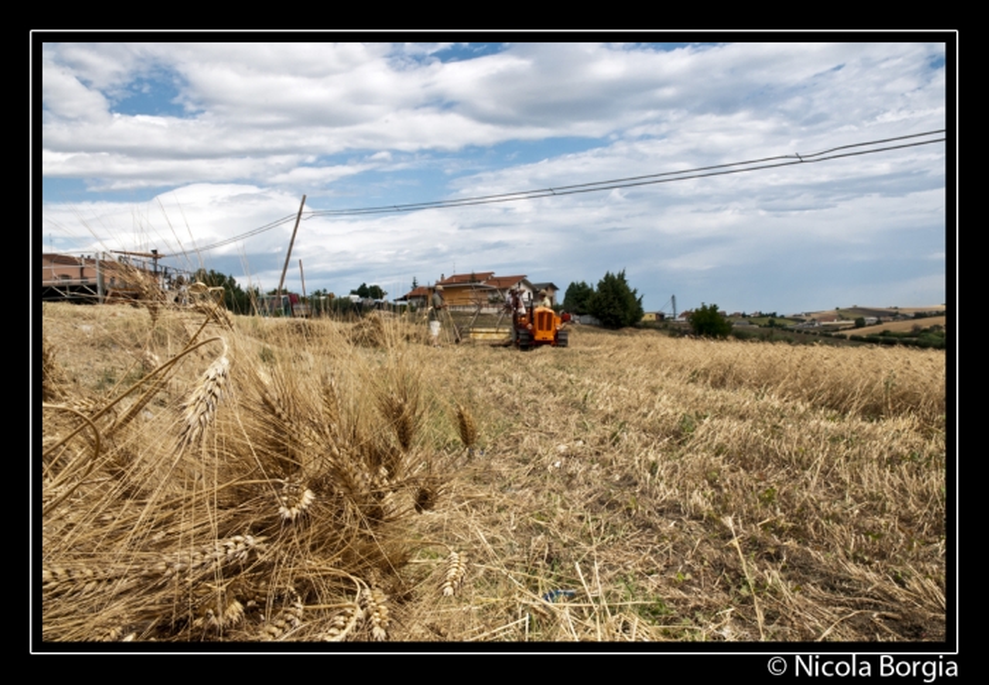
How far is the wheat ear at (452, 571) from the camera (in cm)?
289.4
